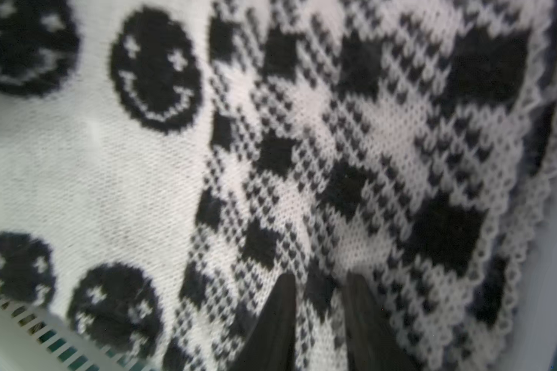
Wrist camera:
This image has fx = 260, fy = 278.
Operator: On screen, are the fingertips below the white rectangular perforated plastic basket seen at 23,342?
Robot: no
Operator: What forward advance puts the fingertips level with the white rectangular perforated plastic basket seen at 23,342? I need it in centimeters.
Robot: 2.8
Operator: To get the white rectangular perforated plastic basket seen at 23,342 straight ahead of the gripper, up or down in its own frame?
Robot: down
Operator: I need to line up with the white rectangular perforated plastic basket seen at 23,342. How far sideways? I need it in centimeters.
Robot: left by 18.0
